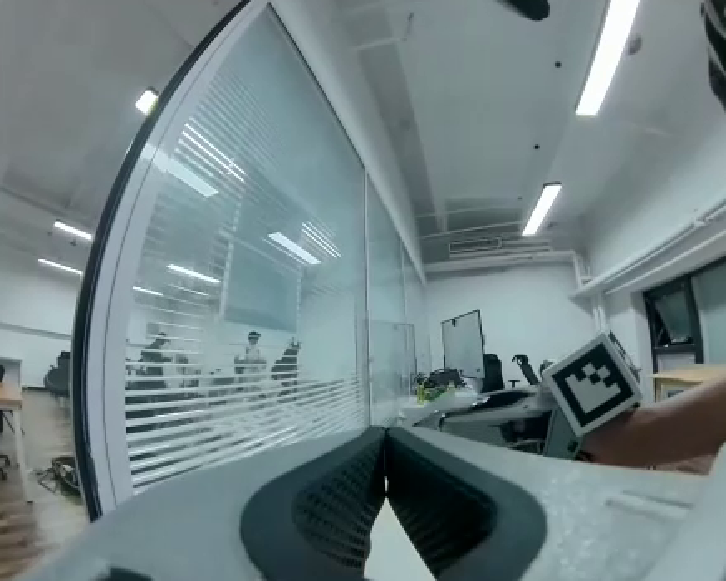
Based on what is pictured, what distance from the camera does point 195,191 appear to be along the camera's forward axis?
1.555 feet

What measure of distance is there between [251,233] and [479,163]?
3.12 metres

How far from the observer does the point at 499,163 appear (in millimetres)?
2747

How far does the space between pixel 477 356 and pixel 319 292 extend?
9.083 feet

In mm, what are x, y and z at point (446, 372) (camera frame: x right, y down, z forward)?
(786, 783, 2230)

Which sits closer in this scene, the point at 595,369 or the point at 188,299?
the point at 595,369

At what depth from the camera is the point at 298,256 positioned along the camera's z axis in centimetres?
84.6

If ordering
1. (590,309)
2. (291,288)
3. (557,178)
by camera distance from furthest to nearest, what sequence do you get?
(590,309), (557,178), (291,288)

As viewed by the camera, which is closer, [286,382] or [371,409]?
[286,382]

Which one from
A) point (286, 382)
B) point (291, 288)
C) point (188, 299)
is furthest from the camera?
point (291, 288)

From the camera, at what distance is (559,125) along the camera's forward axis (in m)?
1.96

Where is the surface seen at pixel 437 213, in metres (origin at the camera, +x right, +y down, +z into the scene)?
(1.188, -1.259, 3.864)

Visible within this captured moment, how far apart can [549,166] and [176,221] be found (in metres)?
3.56

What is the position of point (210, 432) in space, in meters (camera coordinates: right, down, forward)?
(-0.321, 0.287, 0.435)

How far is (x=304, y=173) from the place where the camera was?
2.998 ft

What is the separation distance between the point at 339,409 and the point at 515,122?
3078mm

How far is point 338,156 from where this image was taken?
1.23 meters

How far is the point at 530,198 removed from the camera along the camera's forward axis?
330.1 cm

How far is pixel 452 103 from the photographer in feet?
6.69

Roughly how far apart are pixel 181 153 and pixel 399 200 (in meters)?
2.52

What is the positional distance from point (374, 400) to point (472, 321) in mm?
2391

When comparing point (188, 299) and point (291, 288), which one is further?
point (291, 288)

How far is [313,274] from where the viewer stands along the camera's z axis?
927 millimetres
